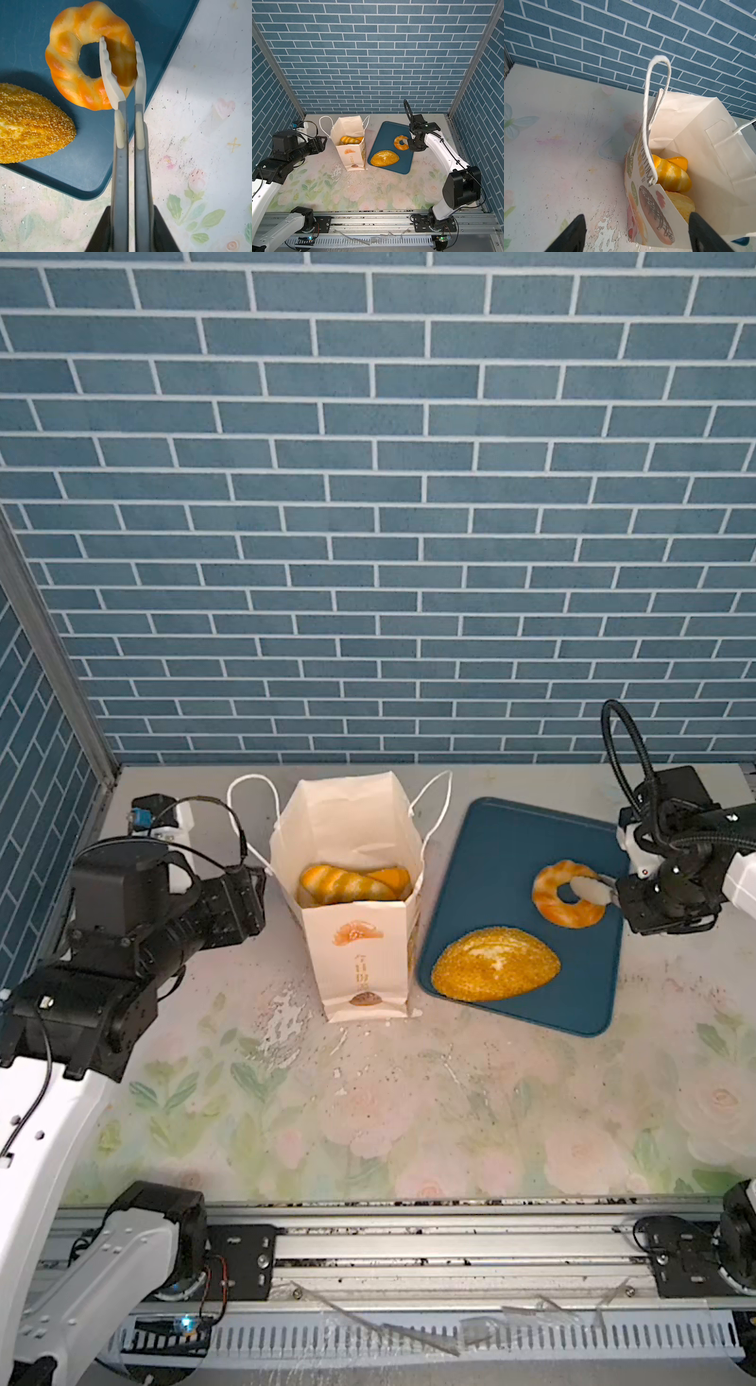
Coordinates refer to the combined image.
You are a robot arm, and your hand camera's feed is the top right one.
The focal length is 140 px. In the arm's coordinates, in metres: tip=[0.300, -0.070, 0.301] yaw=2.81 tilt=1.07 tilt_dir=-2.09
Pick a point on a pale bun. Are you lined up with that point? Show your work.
Pale bun: pixel (680, 204)
Spot straight below the gripper: (593, 232)
Offset right in the picture: about 0.107 m
Offset up in the picture: about 0.030 m
Picture right, in the arm's axes = (cos(yaw), sin(yaw)) = (cos(2.81), sin(2.81)) = (-0.946, 0.326)
Picture up, in the arm's axes = (-sin(yaw), cos(yaw)) = (-0.326, -0.946)
Move = offset right * picture right + offset up * picture up = 0.107 * (-0.946, 0.326) + 0.030 * (-0.326, -0.946) = (-0.111, 0.007) m
Target = tip + move = (0.300, -0.070) + (-0.111, 0.007) = (0.189, -0.063) m
Distance to move = sqrt((-0.111)^2 + 0.007^2) = 0.111 m
Lined up (within 0.02 m)? 0.111 >= 0.02, so no
